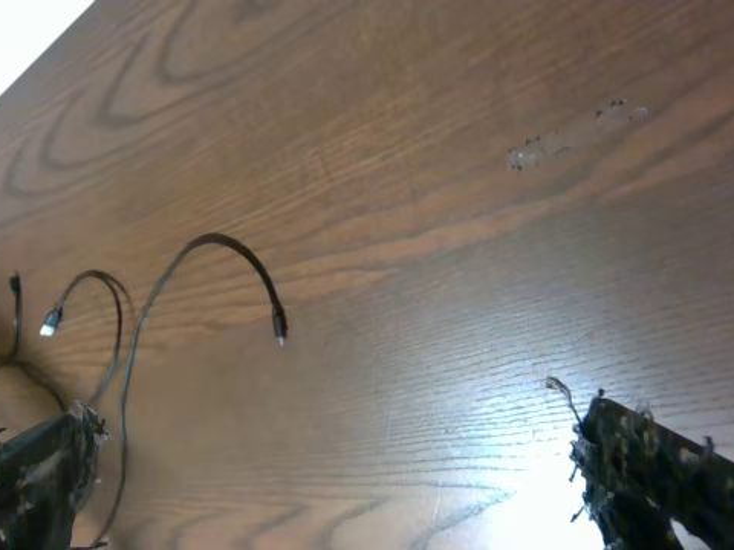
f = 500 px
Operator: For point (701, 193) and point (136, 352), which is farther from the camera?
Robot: Point (136, 352).
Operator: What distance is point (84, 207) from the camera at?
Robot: 20.1 inches.
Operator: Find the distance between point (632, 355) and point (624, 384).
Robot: 0.8 inches.
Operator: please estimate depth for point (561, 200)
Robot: 13.0 inches.
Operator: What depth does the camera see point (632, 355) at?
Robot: 13.0 inches.
